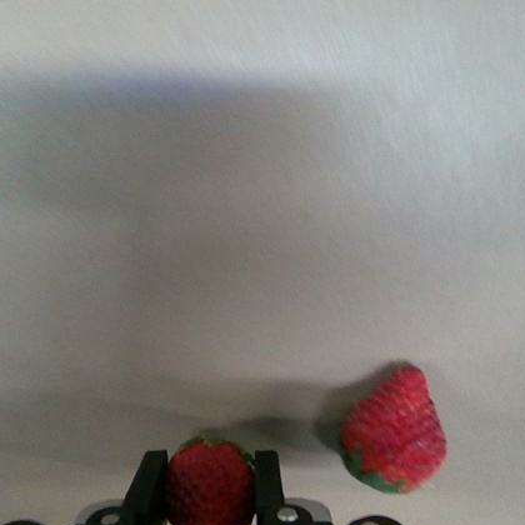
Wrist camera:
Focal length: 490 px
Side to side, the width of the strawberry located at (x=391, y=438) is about 3.0 cm.
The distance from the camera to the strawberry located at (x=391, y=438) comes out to 14.1 cm.
